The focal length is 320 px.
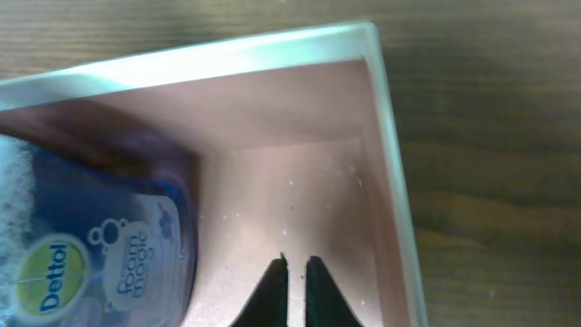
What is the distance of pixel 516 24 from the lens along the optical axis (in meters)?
0.167

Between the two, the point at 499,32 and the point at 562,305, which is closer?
the point at 562,305

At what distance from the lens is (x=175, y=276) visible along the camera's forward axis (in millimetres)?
148

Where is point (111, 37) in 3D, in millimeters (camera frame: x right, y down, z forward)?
(-121, -85, 217)

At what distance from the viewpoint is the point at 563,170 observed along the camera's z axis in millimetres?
146

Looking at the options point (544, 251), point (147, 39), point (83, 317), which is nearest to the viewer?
point (83, 317)

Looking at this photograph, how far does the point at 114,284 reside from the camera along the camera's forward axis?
4.41 inches

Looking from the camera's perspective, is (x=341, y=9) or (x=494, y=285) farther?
(x=341, y=9)

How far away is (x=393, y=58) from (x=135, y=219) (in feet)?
0.497

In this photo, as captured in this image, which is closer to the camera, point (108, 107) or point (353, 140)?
point (108, 107)

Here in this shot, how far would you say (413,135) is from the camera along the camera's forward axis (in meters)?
0.164

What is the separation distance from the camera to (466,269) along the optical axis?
0.144 meters

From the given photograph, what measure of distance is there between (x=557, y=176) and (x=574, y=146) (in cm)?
1.7

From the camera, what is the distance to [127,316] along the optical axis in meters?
0.119

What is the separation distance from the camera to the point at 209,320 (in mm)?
160

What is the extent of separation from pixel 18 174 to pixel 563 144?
21.4cm

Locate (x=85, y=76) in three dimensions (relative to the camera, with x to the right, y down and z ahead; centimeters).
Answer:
(-6.3, -2.7, 9.8)

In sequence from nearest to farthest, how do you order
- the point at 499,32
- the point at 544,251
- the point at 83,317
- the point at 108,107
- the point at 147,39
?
1. the point at 83,317
2. the point at 108,107
3. the point at 544,251
4. the point at 499,32
5. the point at 147,39

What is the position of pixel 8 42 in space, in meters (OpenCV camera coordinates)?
(-0.204, -0.088, 0.233)

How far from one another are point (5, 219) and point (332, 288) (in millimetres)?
83

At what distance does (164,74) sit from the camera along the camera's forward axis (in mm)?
99

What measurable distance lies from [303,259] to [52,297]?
10.2 cm

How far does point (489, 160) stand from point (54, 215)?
17.8cm
